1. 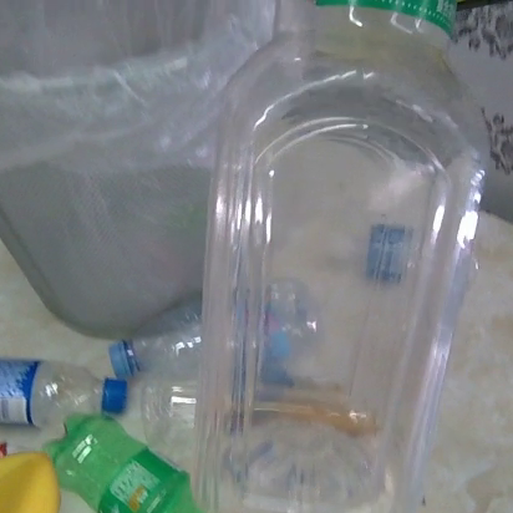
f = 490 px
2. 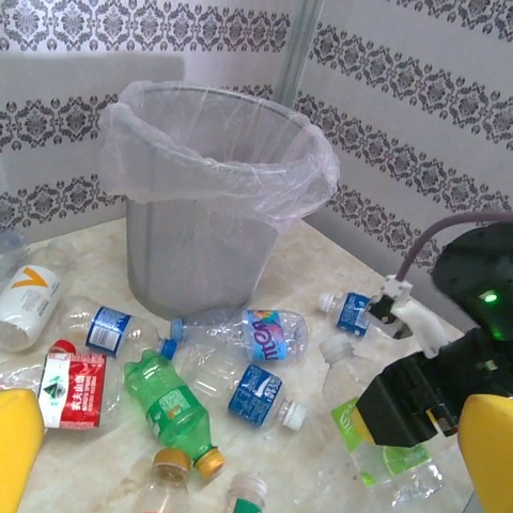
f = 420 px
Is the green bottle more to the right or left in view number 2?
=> Left
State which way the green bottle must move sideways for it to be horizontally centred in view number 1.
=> Right
